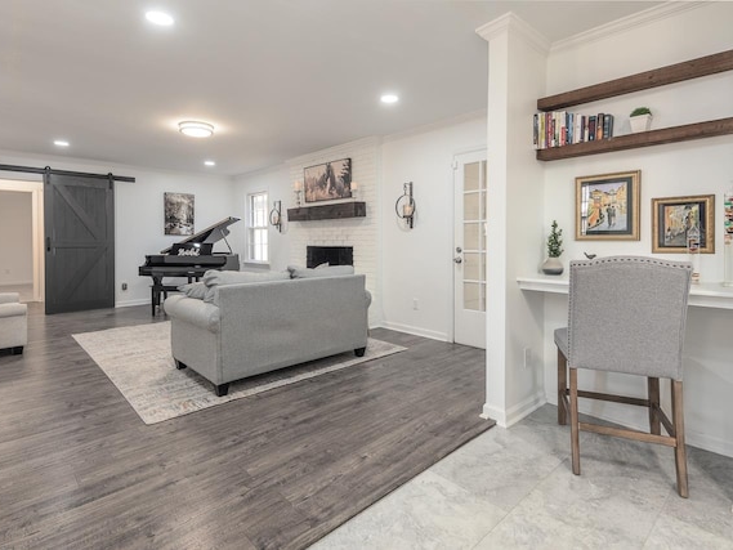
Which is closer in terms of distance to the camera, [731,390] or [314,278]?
[731,390]

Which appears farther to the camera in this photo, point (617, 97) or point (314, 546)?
point (617, 97)

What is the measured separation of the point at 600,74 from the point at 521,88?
511 millimetres

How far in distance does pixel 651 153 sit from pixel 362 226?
11.0 feet

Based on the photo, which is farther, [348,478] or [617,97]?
[617,97]

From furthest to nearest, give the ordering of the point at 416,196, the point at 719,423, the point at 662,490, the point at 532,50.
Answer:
1. the point at 416,196
2. the point at 532,50
3. the point at 719,423
4. the point at 662,490

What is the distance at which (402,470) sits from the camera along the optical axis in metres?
1.99

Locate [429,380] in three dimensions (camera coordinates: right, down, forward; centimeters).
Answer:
(50, 84, 328)

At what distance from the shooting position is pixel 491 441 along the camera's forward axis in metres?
2.31

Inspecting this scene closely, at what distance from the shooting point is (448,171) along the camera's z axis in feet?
14.7

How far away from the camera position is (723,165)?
218cm

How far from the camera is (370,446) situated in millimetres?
2225

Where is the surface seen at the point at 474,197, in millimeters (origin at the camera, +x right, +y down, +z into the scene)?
(1118, -801, 4318)

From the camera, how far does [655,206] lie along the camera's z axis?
2.39 m

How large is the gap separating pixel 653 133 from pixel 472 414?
1.91 metres

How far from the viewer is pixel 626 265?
1.87 meters

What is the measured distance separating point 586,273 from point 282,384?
222cm

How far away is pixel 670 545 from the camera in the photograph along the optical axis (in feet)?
5.00

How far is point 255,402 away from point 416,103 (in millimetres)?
2971

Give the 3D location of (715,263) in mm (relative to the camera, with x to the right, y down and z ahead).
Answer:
(1808, -59, 2203)

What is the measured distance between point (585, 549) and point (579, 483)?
1.49ft

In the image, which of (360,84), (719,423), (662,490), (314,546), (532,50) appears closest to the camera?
(314,546)

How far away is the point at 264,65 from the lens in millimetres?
2961
